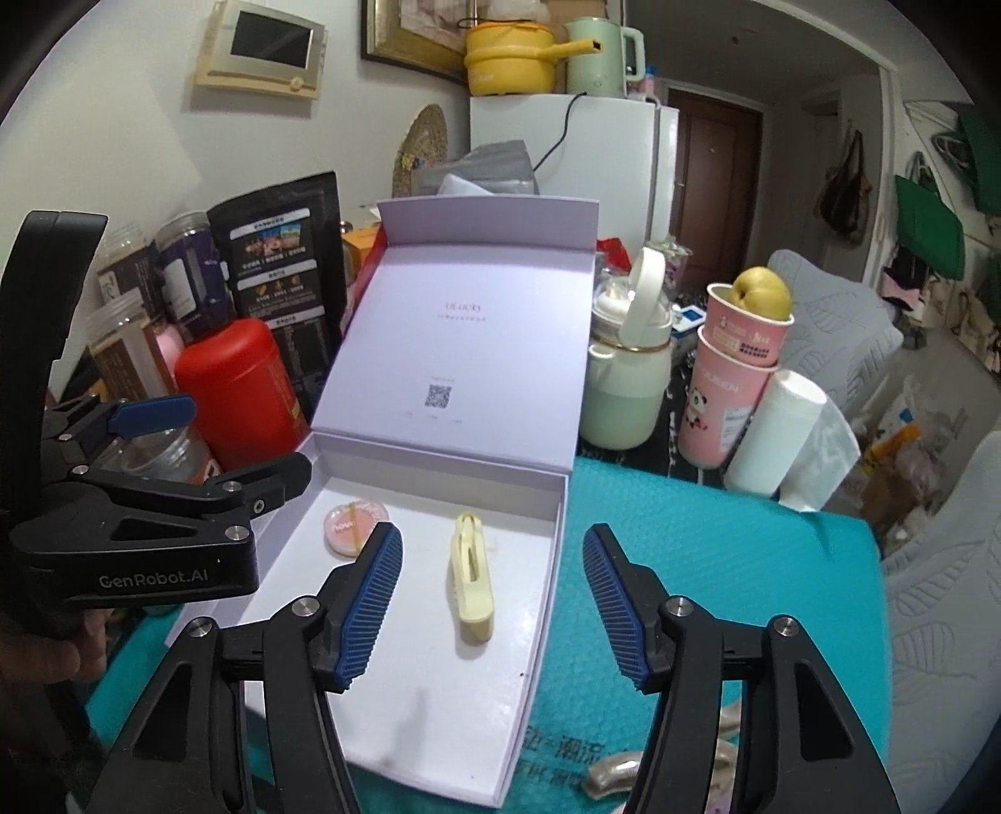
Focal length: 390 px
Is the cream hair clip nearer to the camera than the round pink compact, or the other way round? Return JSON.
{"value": "cream hair clip"}
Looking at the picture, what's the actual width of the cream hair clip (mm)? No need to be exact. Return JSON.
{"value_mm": 24}
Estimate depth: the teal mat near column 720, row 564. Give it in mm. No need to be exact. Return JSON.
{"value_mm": 258}
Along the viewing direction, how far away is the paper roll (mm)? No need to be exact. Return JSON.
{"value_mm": 278}
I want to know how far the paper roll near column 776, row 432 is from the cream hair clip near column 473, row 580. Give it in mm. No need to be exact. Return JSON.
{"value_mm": 286}
